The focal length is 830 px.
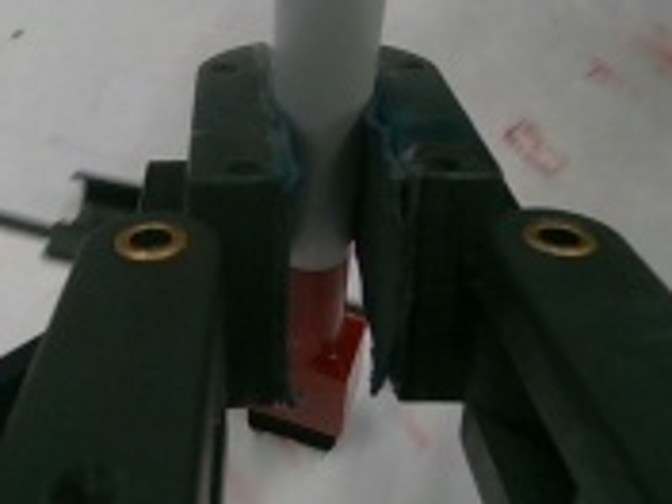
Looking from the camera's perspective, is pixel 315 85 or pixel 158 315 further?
pixel 315 85

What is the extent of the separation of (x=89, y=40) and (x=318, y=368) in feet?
0.366

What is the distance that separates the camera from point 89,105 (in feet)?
0.572

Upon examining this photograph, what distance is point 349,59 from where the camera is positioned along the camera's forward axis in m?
0.087

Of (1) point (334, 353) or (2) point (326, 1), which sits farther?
(1) point (334, 353)

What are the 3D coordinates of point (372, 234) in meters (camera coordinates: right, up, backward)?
(0.004, 0.002, -0.094)

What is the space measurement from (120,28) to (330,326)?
4.36 inches

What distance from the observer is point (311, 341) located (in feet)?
0.359

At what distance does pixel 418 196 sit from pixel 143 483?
4.1 cm

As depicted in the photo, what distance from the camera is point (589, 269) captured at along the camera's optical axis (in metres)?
0.071

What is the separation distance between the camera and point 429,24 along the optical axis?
190 millimetres

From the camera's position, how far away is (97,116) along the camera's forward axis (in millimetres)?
173

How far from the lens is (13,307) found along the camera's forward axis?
145mm

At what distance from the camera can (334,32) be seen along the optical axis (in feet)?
0.275

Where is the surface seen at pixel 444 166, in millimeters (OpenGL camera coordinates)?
(10, 9, -82)

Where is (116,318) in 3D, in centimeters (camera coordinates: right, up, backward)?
(-1.7, -0.5, -6.3)

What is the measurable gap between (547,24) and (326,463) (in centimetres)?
11.6

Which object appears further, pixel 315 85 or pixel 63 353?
pixel 315 85

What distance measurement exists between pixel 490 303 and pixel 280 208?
0.82 inches

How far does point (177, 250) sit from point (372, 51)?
33 millimetres

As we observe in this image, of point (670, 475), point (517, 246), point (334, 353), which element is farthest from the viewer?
point (334, 353)

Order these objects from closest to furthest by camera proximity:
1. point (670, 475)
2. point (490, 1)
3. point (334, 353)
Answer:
point (670, 475) < point (334, 353) < point (490, 1)

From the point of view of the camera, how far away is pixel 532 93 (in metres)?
0.181
